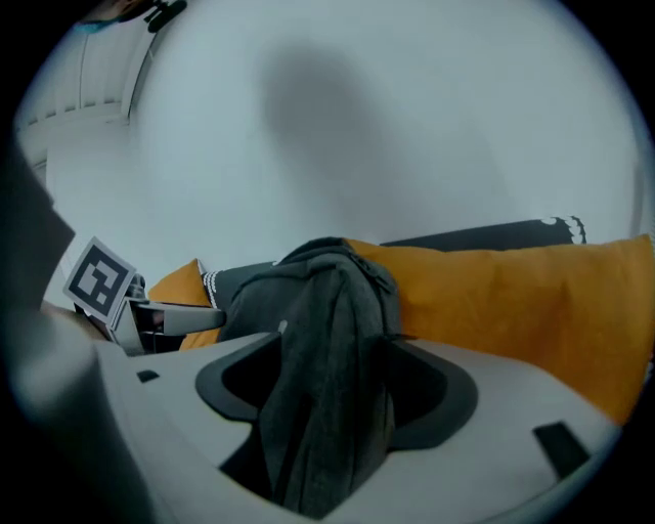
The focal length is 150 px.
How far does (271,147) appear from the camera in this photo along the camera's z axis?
1.046 ft

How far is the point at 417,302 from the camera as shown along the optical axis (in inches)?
5.60

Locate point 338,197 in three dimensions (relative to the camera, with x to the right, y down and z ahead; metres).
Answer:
(0.020, -0.135, 0.318)

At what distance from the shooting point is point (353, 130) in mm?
246

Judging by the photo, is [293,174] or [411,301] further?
[293,174]

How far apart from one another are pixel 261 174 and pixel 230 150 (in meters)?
0.15

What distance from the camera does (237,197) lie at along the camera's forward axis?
42.5 centimetres

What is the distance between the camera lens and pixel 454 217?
24.3cm

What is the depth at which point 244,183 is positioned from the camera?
39.5cm

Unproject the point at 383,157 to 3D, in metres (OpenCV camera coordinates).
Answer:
(0.102, -0.193, 0.251)

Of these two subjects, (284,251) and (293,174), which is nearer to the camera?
(293,174)

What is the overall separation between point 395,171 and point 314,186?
17.3 cm

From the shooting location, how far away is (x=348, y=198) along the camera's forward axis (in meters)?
0.31

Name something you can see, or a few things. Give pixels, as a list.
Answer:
- orange cushion [501, 298]

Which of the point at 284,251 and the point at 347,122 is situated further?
the point at 284,251

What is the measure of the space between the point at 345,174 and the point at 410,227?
171mm

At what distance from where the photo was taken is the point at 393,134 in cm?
22.4

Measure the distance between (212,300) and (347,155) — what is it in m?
0.87
